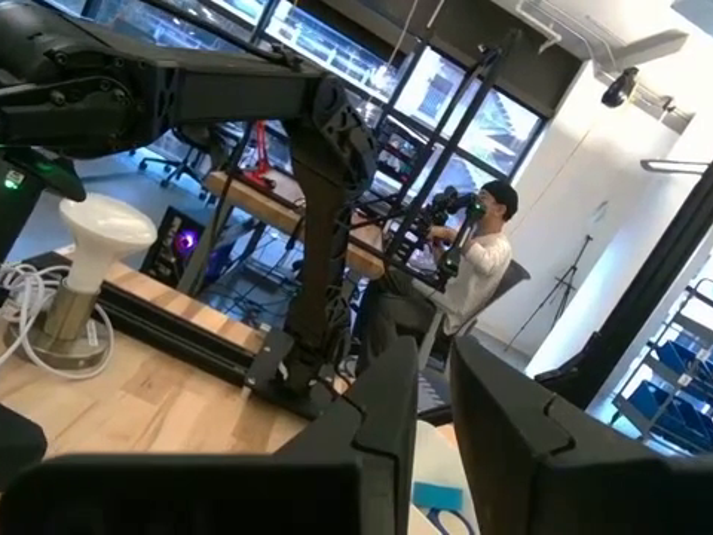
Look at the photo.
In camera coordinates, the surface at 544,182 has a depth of 4.13 m.
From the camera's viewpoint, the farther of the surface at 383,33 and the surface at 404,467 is the surface at 383,33.
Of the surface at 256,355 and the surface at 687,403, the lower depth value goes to the surface at 256,355.
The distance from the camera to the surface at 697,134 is 3.43 m.
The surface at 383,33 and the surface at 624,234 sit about 2.66 m from each other.
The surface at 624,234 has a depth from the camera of 3.86 m.
